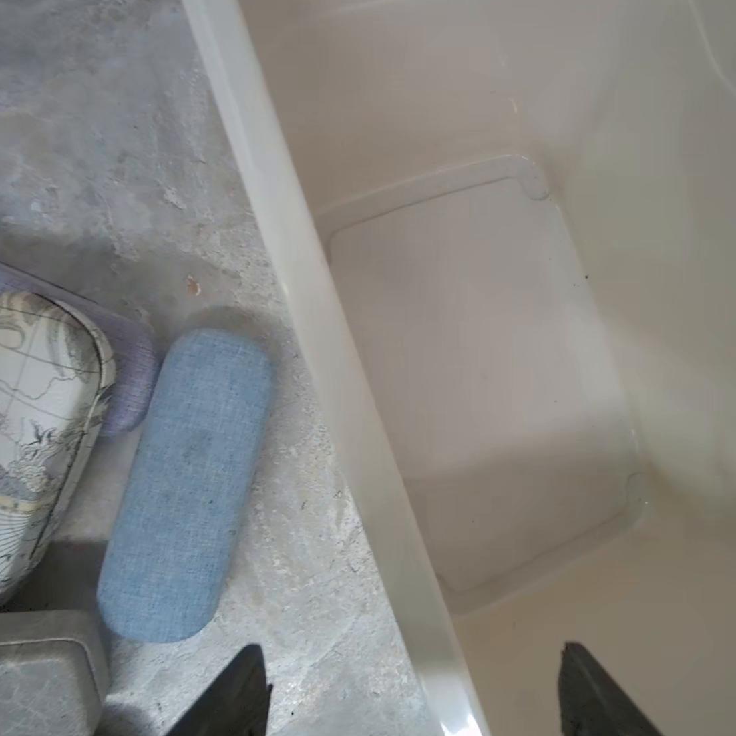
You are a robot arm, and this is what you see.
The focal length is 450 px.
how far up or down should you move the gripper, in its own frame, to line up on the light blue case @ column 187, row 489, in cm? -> down by 5.3
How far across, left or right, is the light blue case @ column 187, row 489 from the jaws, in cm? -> left by 11.6
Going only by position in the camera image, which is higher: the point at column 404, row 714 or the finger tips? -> the finger tips
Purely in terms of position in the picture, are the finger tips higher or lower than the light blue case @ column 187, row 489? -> lower
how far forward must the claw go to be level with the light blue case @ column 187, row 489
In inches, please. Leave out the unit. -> 5.1
